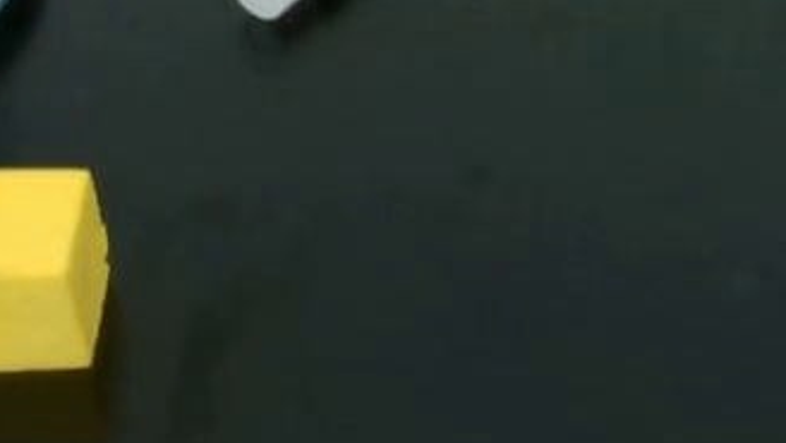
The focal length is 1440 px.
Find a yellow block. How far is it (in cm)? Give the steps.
Location: (10, 271)
Edges: (7, 171), (7, 369)
Apparent size = 369 - 171 = 198 px
Physical size ~ 4.3 cm
Depth = focal length * physical size / apparent size = 1440 * 4.3 / 198 = 31.3 cm
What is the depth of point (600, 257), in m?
0.35
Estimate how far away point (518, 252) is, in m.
0.35
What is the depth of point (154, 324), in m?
0.33
